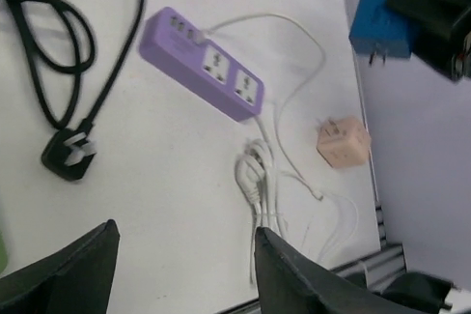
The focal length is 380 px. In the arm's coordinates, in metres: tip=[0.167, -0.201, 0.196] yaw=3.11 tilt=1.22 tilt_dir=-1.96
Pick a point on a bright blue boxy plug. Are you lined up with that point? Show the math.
Bright blue boxy plug: at (380, 33)
Going straight down, the gripper lands at: (22, 245)
Gap right in the picture ≈ 0.267 m
Gap up in the picture ≈ 0.219 m
Picture right, in the arm's axes = (cos(yaw), sin(yaw)) = (cos(3.11), sin(3.11)) = (-1.000, 0.032)
Picture up, in the arm's axes = (-sin(yaw), cos(yaw)) = (-0.032, -1.000)
Move = gap right * picture right + gap up * picture up = 0.267 * (-1.000, 0.032) + 0.219 * (-0.032, -1.000) = (-0.274, -0.210) m
New position = tip + move = (0.167, -0.201) + (-0.274, -0.210) = (-0.107, -0.411) m
Distance to move = sqrt((-0.274)^2 + (-0.210)^2) = 0.345 m
Lined up (within 0.02 m)? 0.345 >= 0.02, so no
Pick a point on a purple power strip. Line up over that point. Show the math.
Purple power strip: at (203, 67)
Going straight down, the gripper lands at: (22, 245)
Gap right in the picture ≈ 0.149 m
Gap up in the picture ≈ 0.189 m
Picture right, in the arm's axes = (cos(yaw), sin(yaw)) = (cos(3.11), sin(3.11)) = (-1.000, 0.032)
Picture up, in the arm's axes = (-sin(yaw), cos(yaw)) = (-0.032, -1.000)
Move = gap right * picture right + gap up * picture up = 0.149 * (-1.000, 0.032) + 0.189 * (-0.032, -1.000) = (-0.155, -0.184) m
New position = tip + move = (0.167, -0.201) + (-0.155, -0.184) = (0.012, -0.385) m
Distance to move = sqrt((-0.155)^2 + (-0.184)^2) = 0.241 m
Lined up before the move (within 0.02 m)? 0.241 >= 0.02, so no
